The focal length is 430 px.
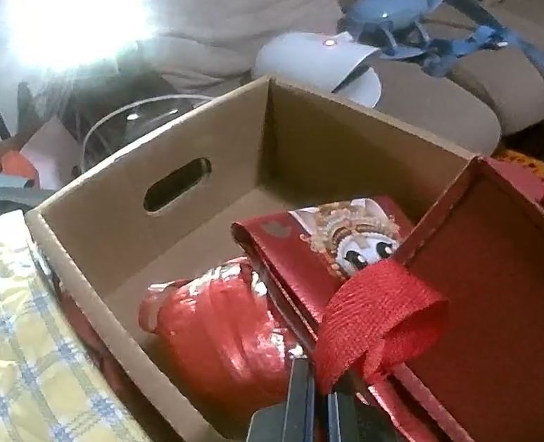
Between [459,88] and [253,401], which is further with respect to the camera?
[459,88]

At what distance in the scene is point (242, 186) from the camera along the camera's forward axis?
41.6cm

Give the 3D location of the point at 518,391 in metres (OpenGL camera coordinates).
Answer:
(0.102, -0.070, -0.150)

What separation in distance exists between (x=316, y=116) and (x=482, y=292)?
22.7cm

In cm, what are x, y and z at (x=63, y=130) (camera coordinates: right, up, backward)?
(-37.6, 16.7, -70.6)

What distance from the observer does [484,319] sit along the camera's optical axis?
162 mm

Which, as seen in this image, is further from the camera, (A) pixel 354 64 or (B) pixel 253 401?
(A) pixel 354 64

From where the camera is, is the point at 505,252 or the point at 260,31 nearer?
the point at 505,252

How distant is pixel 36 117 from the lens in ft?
2.527

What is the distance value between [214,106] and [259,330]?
207 millimetres

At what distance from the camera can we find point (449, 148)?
0.272 meters

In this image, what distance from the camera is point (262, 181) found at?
430 millimetres

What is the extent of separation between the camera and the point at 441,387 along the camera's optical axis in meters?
0.174

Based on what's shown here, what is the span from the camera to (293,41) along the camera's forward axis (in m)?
0.705

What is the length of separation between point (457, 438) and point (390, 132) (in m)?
0.212

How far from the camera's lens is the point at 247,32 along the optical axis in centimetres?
80.0

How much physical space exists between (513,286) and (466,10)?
3.308 feet
